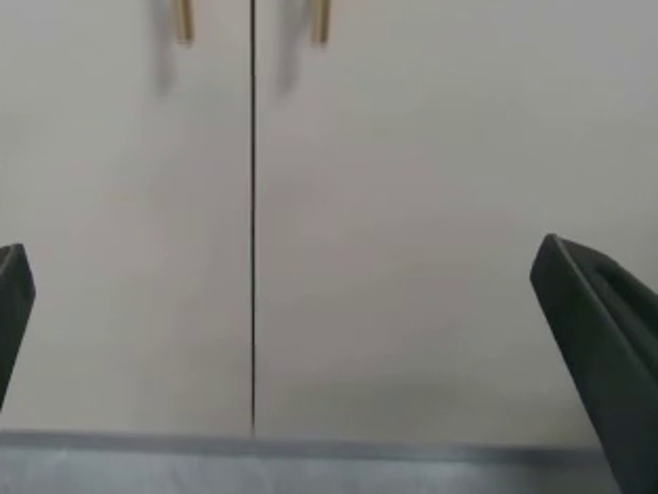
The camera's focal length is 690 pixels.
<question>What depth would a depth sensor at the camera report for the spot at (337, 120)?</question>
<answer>Roughly 48.2 cm</answer>
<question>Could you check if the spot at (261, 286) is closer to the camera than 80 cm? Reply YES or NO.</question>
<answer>YES</answer>
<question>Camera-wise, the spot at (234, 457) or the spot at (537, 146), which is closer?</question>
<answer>The spot at (537, 146)</answer>
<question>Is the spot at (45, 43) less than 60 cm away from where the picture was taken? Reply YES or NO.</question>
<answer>YES</answer>
